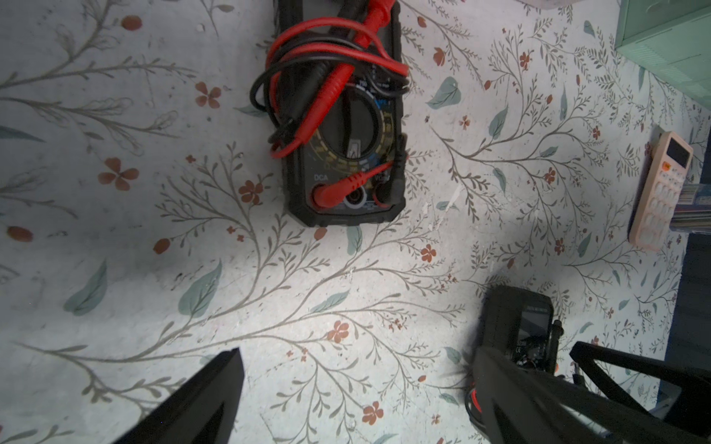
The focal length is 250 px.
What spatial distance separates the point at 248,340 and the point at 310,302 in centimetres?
4.1

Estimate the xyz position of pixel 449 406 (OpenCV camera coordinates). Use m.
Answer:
(0.086, 0.157, 0.227)

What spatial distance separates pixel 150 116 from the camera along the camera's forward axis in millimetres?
120

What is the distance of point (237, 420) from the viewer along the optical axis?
0.498ft

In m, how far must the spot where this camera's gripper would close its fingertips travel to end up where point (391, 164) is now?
0.086

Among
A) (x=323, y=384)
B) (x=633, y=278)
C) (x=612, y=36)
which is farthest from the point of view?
(x=633, y=278)

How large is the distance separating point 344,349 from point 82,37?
0.206 meters

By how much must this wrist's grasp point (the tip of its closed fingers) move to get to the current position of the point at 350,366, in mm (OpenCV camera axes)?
(-3, 47, 85)

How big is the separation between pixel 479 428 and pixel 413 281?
0.147 meters

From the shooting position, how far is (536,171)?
0.242 metres

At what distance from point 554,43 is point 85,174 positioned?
0.358m

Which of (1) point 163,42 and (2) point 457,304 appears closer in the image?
(1) point 163,42

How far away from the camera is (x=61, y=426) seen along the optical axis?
0.119 meters

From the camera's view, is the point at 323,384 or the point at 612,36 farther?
the point at 612,36

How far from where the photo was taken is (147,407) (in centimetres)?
13.2

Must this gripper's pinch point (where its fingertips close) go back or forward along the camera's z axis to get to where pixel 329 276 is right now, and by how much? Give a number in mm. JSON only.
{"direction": "forward", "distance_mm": 71}

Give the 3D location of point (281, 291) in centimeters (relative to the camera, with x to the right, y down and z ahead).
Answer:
(-4.6, 4.0, 15.4)

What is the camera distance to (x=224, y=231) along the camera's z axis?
138 mm

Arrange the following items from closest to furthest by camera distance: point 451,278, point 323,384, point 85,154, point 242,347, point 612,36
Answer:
point 85,154 < point 242,347 < point 323,384 < point 451,278 < point 612,36

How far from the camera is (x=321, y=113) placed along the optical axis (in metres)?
0.111

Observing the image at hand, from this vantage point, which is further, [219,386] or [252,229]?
[252,229]

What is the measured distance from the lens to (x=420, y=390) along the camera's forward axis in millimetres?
211

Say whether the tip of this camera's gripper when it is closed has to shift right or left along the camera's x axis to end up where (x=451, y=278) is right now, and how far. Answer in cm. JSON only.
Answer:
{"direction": "right", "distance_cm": 8.2}

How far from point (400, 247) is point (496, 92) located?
149 mm

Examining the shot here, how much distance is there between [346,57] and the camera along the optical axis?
111 mm

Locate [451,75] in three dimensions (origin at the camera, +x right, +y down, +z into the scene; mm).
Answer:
(73, -104, 189)

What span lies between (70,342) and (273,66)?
152 mm
